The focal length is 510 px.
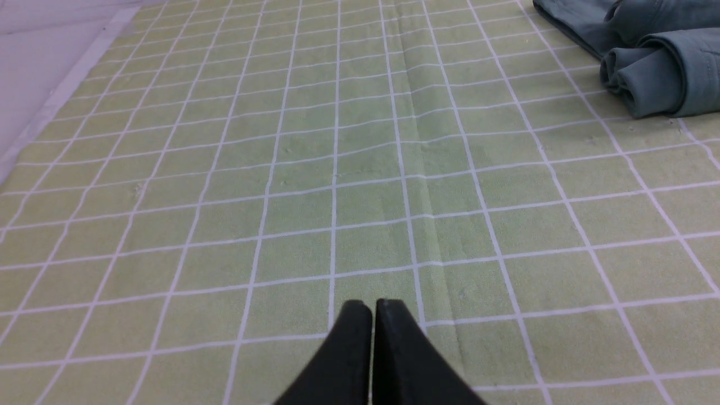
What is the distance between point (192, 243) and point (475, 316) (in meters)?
0.182

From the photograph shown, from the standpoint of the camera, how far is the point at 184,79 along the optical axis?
0.505 m

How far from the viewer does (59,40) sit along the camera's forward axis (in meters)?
0.627

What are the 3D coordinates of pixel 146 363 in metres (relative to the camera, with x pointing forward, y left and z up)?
(0.261, 0.111, -0.079)

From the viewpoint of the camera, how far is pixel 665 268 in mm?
261

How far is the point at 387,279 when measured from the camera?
0.918 feet

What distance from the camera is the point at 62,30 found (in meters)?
0.654

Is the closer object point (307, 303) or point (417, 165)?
point (307, 303)

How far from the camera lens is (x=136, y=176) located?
39.0cm

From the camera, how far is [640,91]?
1.101 feet

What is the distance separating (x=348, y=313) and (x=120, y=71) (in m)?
0.527

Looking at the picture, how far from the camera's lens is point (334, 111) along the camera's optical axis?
421 millimetres

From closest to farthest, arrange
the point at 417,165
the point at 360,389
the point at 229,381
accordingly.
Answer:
the point at 360,389
the point at 229,381
the point at 417,165

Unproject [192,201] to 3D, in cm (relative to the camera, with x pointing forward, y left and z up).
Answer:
(35.8, 12.0, 0.6)

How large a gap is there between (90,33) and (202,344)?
0.530m

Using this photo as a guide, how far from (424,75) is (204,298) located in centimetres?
26.9

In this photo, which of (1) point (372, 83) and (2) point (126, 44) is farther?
(2) point (126, 44)

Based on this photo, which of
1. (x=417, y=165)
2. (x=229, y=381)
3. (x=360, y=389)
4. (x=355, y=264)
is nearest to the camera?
(x=360, y=389)

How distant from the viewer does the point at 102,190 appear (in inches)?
15.03

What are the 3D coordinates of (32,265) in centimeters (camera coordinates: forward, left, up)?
(32.9, 21.4, -3.6)

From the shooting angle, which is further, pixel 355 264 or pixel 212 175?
pixel 212 175

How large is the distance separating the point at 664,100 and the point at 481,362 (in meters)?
0.226

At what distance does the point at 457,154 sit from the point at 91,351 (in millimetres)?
252
